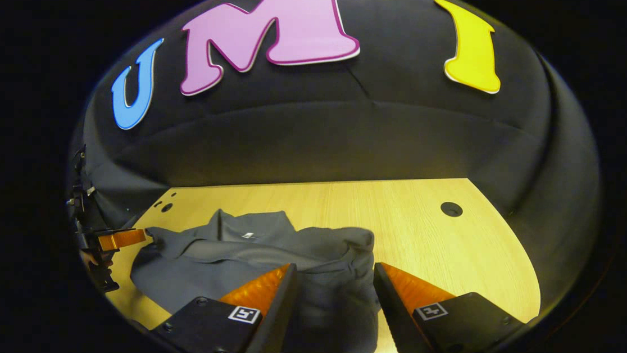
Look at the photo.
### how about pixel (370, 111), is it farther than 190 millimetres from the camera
Yes

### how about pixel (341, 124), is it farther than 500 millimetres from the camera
No

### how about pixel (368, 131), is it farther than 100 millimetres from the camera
Yes

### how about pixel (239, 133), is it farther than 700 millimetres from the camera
No

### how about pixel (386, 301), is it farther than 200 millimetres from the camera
No

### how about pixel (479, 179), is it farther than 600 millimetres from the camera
No

